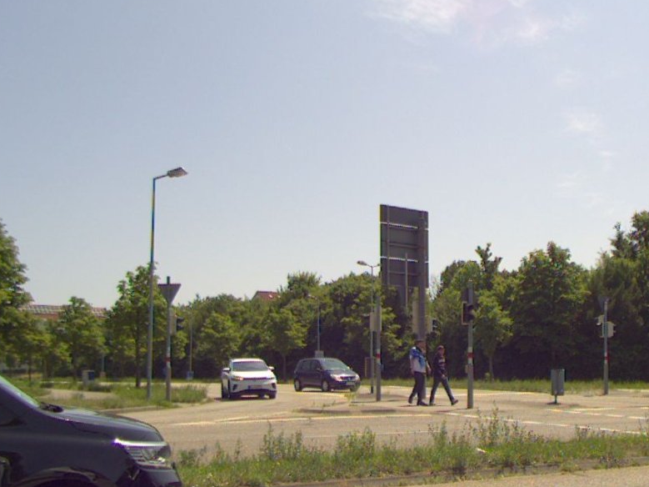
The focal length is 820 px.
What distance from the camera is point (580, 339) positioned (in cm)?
5961

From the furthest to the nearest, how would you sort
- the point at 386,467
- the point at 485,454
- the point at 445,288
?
1. the point at 445,288
2. the point at 485,454
3. the point at 386,467

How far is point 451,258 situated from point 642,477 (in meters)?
70.7

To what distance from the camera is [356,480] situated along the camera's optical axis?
8933mm

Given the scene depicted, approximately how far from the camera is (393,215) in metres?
29.9

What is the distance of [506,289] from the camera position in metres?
64.6

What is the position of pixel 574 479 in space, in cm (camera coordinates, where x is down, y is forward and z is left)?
(262, 913, -291)

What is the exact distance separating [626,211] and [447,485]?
64.6 metres

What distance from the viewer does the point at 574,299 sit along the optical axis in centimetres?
6065

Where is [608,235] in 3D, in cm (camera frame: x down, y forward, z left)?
(-65, 6700, -2354)

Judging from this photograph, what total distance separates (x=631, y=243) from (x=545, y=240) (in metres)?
9.63

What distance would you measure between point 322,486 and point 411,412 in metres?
10.7

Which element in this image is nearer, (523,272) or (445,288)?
(523,272)

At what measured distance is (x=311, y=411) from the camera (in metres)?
18.8

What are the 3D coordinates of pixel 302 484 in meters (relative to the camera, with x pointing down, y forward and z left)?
(2.45, 8.53, 0.23)

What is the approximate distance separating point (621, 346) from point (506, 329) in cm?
859

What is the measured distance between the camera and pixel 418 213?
30271 mm

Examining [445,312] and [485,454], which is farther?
[445,312]

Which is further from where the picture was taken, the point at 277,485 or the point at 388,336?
the point at 388,336

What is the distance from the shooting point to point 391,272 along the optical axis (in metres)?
29.5

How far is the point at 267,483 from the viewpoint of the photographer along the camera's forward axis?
842cm

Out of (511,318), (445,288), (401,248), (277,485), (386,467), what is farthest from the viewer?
(445,288)

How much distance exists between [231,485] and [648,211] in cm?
6474
